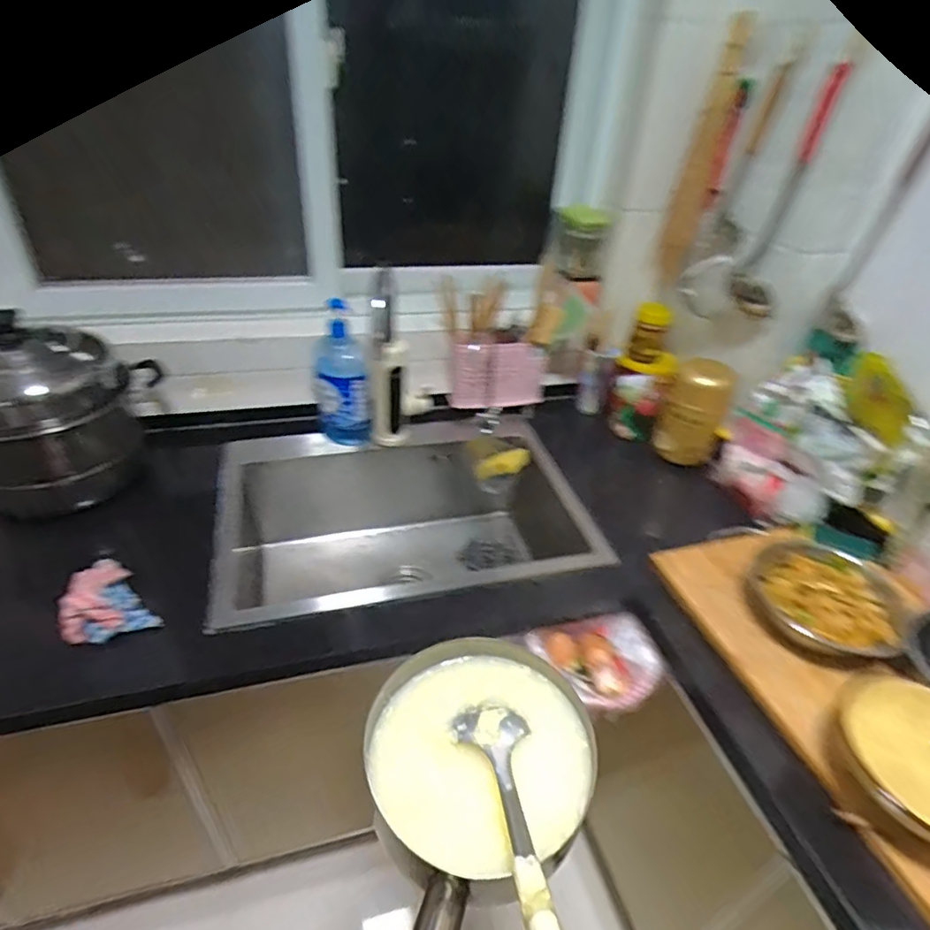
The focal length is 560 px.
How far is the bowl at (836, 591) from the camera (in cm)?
75.2
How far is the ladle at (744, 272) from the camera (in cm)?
87.7
